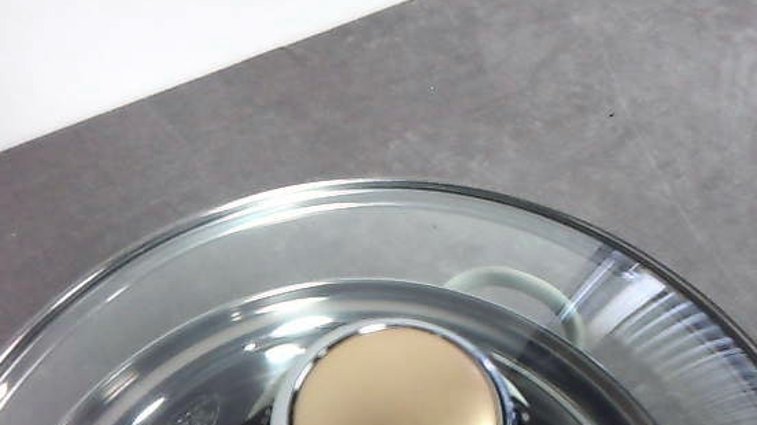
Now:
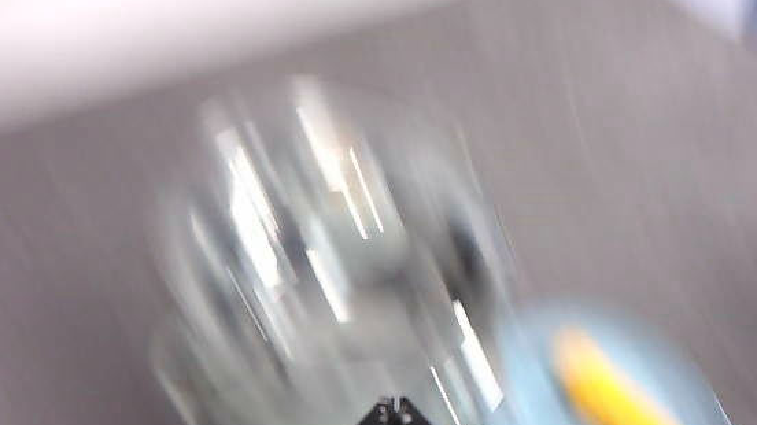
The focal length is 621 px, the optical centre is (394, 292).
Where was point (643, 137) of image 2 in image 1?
[746, 162]
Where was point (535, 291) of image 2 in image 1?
out of view
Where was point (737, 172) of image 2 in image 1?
out of view
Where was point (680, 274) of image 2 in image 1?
out of view
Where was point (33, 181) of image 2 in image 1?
out of view
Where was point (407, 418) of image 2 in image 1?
on the gripper
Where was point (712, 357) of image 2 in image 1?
out of view
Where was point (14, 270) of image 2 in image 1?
out of view
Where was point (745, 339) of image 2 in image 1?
out of view
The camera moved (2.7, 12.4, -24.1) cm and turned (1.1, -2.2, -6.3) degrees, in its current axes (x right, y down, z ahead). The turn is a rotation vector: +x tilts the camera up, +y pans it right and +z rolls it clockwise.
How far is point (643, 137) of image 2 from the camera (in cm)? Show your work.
Same point in image 1: (746, 162)
Lens distortion: small
Without the rotation = (746, 162) rotated by (-1.1, 2.2, 6.3) degrees = (789, 213)
Parallax in x = 789 - 643 = 146 px
Pixels from centre = 789 - 394 = 395 px
Depth = (focal length * move right - pixels from centre * move ahead) / parallax = (621 * 2.7 - 395 * (-24.1)) / 146 = (1676.7 - (-9519.5)) / 146 = 11196.2 / 146 = 76.7 cm
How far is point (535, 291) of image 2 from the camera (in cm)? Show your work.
Same point in image 1: out of view, so can't triangulate
Depth by eye: about 60.5 cm
